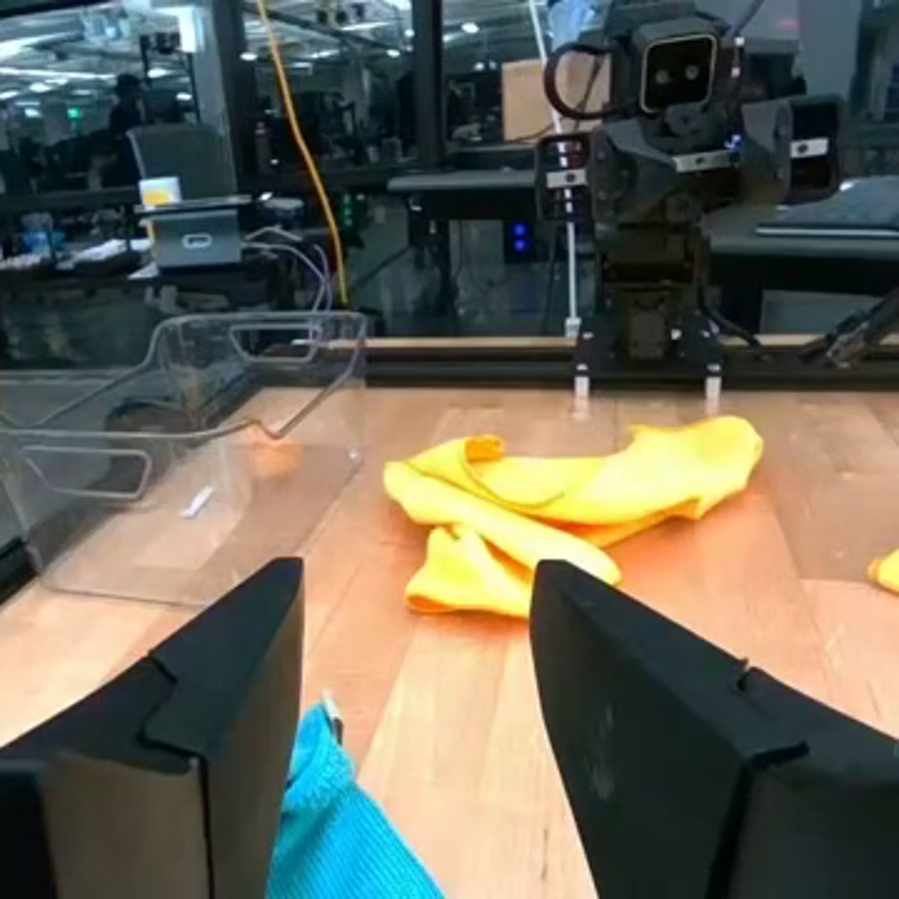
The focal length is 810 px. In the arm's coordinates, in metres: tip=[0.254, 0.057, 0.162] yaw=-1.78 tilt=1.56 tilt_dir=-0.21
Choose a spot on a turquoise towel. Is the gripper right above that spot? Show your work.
Turquoise towel: at (340, 857)
Spot straight below the gripper: below the picture
Error right in the picture ≈ -0.025 m
Error up in the picture ≈ 0.091 m
Picture right, in the arm's axes = (cos(yaw), sin(yaw)) = (cos(-1.78), sin(-1.78)) = (-0.208, -0.978)
Picture up, in the arm's axes = (-sin(yaw), cos(yaw)) = (0.978, -0.208)
Move = error right × picture right + error up × picture up = -0.025 × (-0.208, -0.978) + 0.091 × (0.978, -0.208) = (0.094, 0.006) m
Goal = tip + move = (0.254, 0.057) + (0.094, 0.006) = (0.348, 0.063) m
Length of the move = √(0.094² + 0.006²) = 0.094 m
Lined up (within 0.02 m)? 0.094 ≥ 0.02, so no
